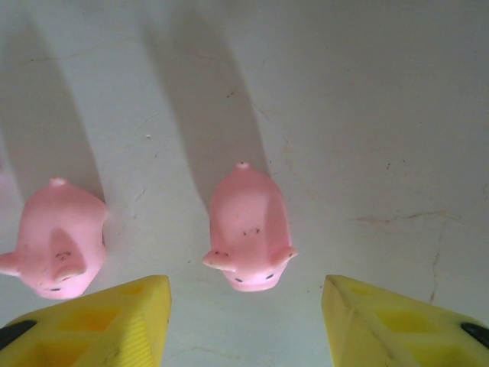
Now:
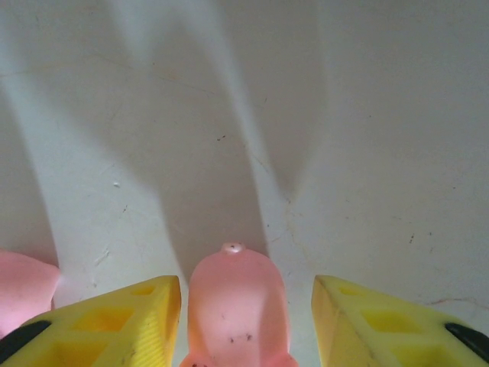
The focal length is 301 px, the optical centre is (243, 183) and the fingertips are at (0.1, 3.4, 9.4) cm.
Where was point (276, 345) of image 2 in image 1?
[279, 237]
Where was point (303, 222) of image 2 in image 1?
[299, 157]
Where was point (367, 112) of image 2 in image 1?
[346, 67]
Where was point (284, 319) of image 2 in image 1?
[285, 222]
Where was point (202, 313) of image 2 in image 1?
[221, 215]
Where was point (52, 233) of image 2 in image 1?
[100, 178]
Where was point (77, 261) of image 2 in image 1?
[120, 199]
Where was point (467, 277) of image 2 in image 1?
[436, 195]
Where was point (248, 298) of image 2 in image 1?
[256, 201]
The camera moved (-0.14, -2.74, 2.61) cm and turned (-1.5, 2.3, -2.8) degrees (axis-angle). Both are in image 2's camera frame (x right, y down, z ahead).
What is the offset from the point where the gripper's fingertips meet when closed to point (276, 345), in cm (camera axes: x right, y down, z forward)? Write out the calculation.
Match in image 1: (279, 237)
Lens distortion: small
Without the rotation = (279, 237) rotated by (1.5, -2.3, 2.8) degrees = (264, 230)
Shift in y = 230 - 345 = -115 px
Pixels from centre = 230 - 183 = 47 px
Depth = (focal length × move down - pixels from centre × move ahead) / shift = (301 × (-2.74) - 47 × 2.61) / (-115) = (-824.74 - 122.67) / (-115) = -947.41 / (-115) = 8.2 cm
Right of the camera = (x - centre x) × depth / focal length = (276 - 243) × 8.2 / 301 = 0.9 cm
Down from the camera = (y - centre y) × depth / focal length = (345 - 183) × 8.2 / 301 = 4.4 cm
From the fingertips = (right, down, depth) - fingertips = (0.9, 4.4, 8.2) - (0.1, 3.4, 9.4) = (0.8, 1.0, -1.2) cm
Would closing now pinch that exact spot? yes
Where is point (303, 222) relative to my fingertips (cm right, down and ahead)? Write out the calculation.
Match in image 1: (299, 157)
Lens distortion: small
Without the rotation = (299, 157) rotated by (1.5, -2.3, 2.8) degrees = (288, 152)
Shift in y = 152 - 222 = -70 px
Pixels from centre = 152 - 183 = -31 px
Depth = (focal length × move down - pixels from centre × move ahead) / shift = (301 × (-2.74) - (-31) × 2.61) / (-70) = (-824.74 - (-80.91)) / (-70) = -743.83 / (-70) = 10.6 cm
Right of the camera = (x - centre x) × depth / focal length = (303 - 243) × 10.6 / 301 = 2.1 cm
Down from the camera = (y - centre y) × depth / focal length = (222 - 183) × 10.6 / 301 = 1.4 cm
From the fingertips = (right, down, depth) - fingertips = (2.1, 1.4, 10.6) - (0.1, 3.4, 9.4) = (2.0, -2.0, 1.2) cm
Would closing now pinch that exact spot? no
